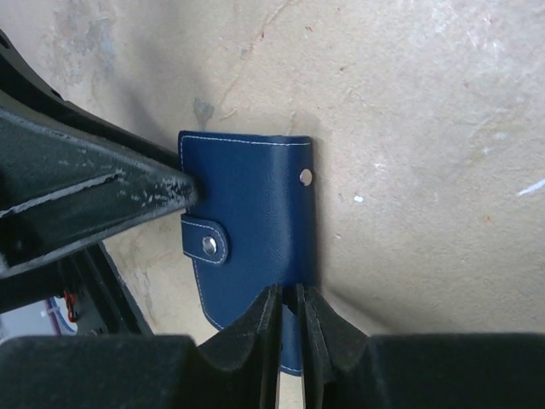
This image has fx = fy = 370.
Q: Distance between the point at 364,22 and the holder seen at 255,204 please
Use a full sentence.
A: The holder seen at 255,204 lies at a distance from the point at 364,22 of about 3.1 in.
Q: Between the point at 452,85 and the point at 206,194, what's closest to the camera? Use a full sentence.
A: Weighing the point at 452,85 against the point at 206,194 for camera distance, the nearer is the point at 452,85.
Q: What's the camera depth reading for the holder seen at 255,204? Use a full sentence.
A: The image puts the holder seen at 255,204 at a depth of 6.2 in.
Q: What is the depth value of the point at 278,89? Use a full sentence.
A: Looking through the camera, the point at 278,89 is about 6.1 in away.
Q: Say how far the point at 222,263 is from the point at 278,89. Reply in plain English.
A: Straight-line distance, the point at 222,263 to the point at 278,89: 3.3 in.
